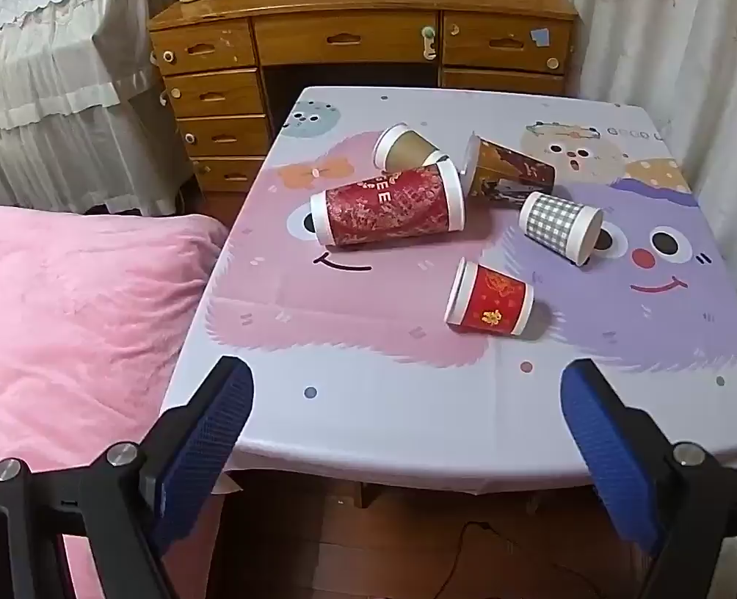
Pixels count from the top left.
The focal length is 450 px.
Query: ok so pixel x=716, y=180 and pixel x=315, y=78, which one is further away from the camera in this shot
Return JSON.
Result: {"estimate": "pixel x=315, y=78"}
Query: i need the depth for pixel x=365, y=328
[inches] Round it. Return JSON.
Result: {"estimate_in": 22}
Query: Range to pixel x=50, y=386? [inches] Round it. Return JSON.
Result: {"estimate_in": 30}
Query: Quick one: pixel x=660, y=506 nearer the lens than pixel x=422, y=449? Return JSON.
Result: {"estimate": true}
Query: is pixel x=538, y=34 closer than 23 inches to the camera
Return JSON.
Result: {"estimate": false}
